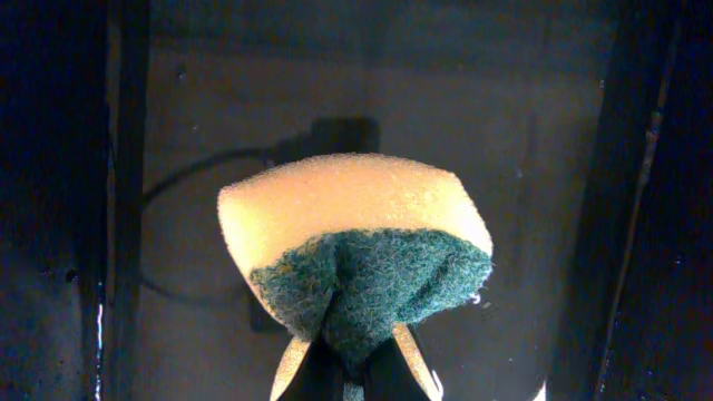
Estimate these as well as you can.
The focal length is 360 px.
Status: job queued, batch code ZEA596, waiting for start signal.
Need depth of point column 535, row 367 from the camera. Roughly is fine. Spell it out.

One hundred thirty-five millimetres.

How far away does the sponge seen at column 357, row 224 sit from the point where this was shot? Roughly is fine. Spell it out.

Seventy-one millimetres.

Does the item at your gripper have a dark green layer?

Yes, it has a dark green, rough-looking layer.

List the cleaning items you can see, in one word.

Sponge

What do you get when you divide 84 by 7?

12

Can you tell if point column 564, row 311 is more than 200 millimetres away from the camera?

No.

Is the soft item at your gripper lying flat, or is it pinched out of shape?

Pinched out of shape

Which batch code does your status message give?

ZEA596

